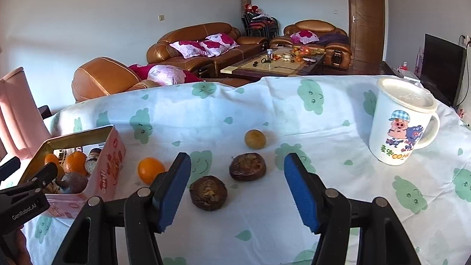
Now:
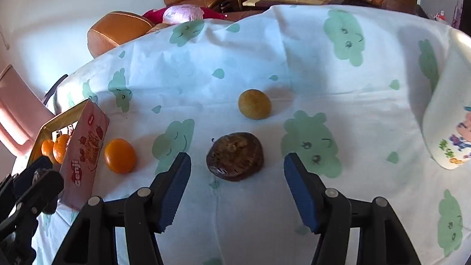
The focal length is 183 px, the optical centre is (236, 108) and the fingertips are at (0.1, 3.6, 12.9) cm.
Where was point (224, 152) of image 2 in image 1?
[244, 160]
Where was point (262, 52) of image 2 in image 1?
[259, 107]
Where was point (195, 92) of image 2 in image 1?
[210, 132]
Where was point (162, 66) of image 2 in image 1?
[185, 111]
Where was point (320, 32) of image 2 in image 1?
[295, 94]
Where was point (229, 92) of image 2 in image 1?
[236, 133]
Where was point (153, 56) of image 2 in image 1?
[179, 102]
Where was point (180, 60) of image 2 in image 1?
[201, 108]
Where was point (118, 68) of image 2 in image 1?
[141, 107]
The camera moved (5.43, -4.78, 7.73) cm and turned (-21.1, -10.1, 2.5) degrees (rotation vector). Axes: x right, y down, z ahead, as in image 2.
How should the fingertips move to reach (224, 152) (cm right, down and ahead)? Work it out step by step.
Same point in image 1: (244, 160)
Lens distortion: small
Corrected for the turn = (244, 160) rotated by (21.1, 10.1, -2.5) degrees = (277, 90)
Parallax in y = 90 - 152 = -62 px
Pixels from centre = 90 - 108 = -18 px
Depth = (focal length * move down - pixels from centre * move ahead) / parallax = (183 * (-4.78) - (-18) * 7.73) / (-62) = (-874.74 - (-139.14)) / (-62) = -735.6 / (-62) = 11.9 cm
Right of the camera = (x - centre x) * depth / focal length = (224 - 236) * 11.9 / 183 = -0.8 cm
Down from the camera = (y - centre y) * depth / focal length = (152 - 108) * 11.9 / 183 = 2.9 cm
Offset = (right, down, depth) - fingertips = (-0.8, 2.9, 11.9) - (0.1, 3.6, 12.9) = (-0.9, -0.7, -1.0) cm
Is that point where the fingertips would close? yes
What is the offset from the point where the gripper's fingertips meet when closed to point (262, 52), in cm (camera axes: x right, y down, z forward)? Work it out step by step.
Same point in image 1: (259, 107)
Lens distortion: small
Corrected for the turn = (259, 107) rotated by (21.1, 10.1, -2.5) degrees = (295, 33)
Parallax in x = 295 - 262 = 33 px
Pixels from centre = 295 - 236 = 59 px
Depth = (focal length * move right - pixels from centre * move ahead) / parallax = (183 * 5.43 - 59 * 7.73) / 33 = (993.69 - 456.07) / 33 = 537.62 / 33 = 16.3 cm
Right of the camera ~ 2.4 cm
Down from the camera ~ -5.2 cm
Offset = (right, down, depth) - fingertips = (2.4, -5.2, 16.3) - (0.1, 3.6, 12.9) = (2.3, -8.8, 3.4) cm
Is that point where the fingertips would close? no
